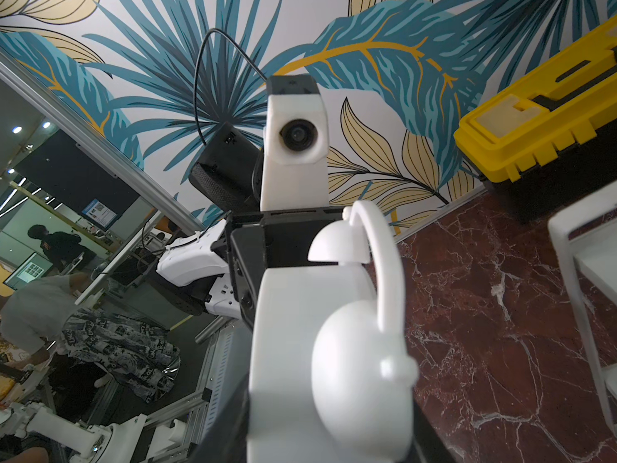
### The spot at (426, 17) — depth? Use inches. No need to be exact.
Maybe 20 in.

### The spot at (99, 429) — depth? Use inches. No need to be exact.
Maybe 33 in.

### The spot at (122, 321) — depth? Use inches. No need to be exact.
Maybe 97 in.

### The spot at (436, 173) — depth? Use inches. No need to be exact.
Maybe 27 in.

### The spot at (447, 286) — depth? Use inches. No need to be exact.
Maybe 22 in.

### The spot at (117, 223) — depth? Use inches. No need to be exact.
Maybe 32 in.

